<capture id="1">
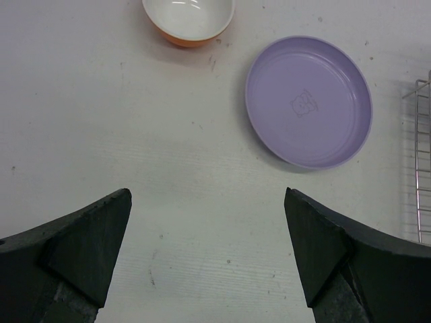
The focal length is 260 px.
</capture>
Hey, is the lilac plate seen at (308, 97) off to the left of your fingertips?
nope
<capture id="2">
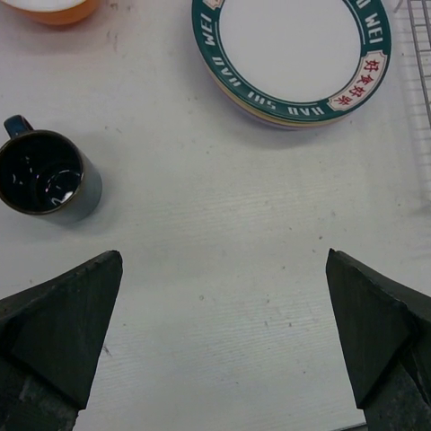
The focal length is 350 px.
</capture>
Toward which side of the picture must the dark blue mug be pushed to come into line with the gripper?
right
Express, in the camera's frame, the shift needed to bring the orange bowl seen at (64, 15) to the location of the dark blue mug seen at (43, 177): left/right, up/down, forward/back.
0.017 m to the left; 0.144 m down; 0.001 m back
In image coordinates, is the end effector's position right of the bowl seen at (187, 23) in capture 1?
yep
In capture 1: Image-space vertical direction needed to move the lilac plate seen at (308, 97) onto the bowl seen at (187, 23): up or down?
up
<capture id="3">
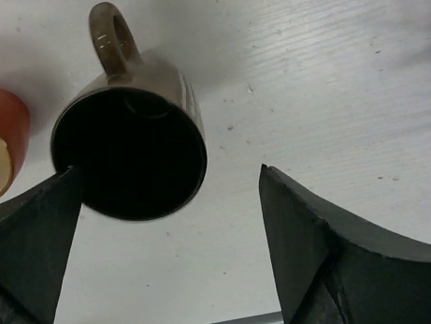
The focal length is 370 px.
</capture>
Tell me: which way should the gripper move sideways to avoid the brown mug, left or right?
right
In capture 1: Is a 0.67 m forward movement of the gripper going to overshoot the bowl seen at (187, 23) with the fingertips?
yep
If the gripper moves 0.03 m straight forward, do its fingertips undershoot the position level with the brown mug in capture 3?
yep
